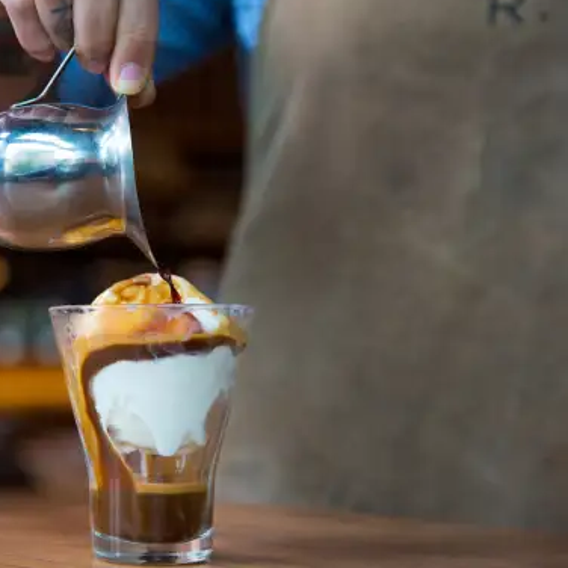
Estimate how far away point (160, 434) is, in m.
0.850
